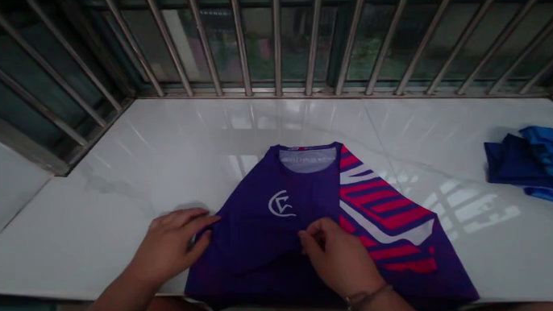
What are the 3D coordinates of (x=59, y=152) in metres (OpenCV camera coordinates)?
(-0.546, -0.014, 0.637)

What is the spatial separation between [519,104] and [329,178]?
833mm

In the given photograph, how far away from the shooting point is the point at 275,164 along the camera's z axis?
61.9cm

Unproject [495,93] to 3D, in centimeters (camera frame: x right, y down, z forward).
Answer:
(74.2, -27.8, 81.2)

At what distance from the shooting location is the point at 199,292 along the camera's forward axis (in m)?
0.45

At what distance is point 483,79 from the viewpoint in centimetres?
76.0

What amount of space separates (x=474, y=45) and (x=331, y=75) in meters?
0.40

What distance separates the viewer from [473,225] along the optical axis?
58.88 inches

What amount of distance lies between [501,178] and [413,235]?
291 millimetres

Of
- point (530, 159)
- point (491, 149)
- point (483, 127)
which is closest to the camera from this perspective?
point (530, 159)

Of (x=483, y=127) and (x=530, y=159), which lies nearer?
(x=530, y=159)

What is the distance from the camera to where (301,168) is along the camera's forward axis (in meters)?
0.61

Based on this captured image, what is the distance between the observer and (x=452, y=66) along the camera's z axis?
2.337 feet

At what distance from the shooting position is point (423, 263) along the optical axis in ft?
1.50

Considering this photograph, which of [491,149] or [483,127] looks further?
[483,127]

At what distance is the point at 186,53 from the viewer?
1.98 meters

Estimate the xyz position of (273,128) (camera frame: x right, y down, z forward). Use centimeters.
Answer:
(-1.1, -15.0, 101.7)

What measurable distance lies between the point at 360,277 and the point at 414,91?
2.526ft

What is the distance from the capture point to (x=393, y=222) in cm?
50.5

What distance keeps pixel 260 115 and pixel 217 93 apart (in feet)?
0.65

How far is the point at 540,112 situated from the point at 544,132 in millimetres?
414

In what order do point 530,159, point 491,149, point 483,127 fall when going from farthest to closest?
point 483,127
point 491,149
point 530,159
